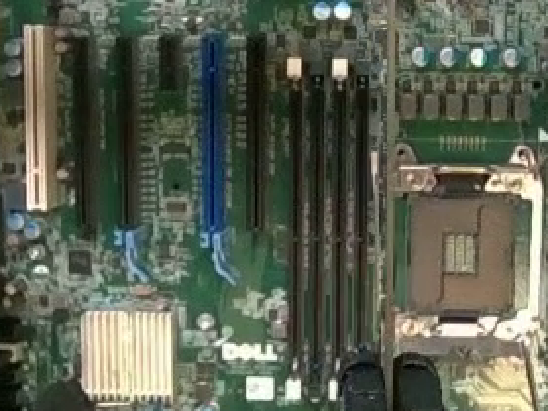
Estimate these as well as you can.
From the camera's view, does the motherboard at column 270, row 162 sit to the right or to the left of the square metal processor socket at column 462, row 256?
Left.
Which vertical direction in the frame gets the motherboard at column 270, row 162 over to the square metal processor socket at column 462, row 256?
Down.
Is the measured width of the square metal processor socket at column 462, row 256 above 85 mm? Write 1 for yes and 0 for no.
0
